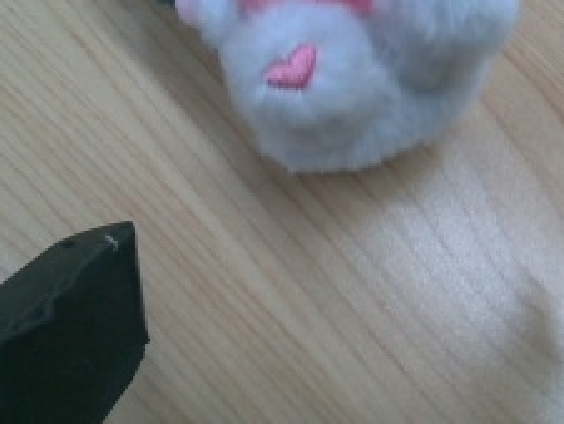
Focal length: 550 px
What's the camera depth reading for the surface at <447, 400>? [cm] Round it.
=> roughly 12 cm
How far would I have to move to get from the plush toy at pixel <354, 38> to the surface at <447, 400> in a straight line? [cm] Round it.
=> roughly 8 cm
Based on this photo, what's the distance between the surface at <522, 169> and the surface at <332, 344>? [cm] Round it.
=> roughly 6 cm
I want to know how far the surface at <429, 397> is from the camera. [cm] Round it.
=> roughly 12 cm
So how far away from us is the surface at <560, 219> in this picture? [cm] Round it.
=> roughly 12 cm
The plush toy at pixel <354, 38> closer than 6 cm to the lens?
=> no
